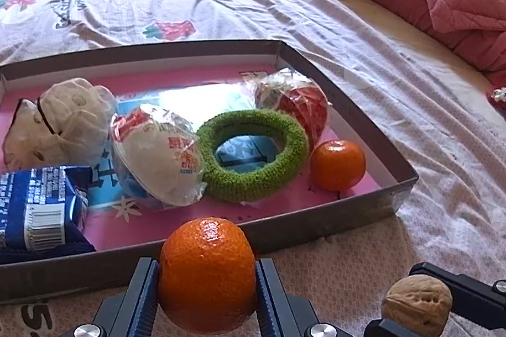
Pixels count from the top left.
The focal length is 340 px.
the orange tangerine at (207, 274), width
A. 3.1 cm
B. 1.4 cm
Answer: A.
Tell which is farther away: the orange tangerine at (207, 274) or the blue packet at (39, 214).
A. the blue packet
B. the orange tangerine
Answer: A.
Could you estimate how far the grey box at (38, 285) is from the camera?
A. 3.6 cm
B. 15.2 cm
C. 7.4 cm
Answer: B.
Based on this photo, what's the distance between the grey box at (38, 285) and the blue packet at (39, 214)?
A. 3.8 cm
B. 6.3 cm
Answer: A.
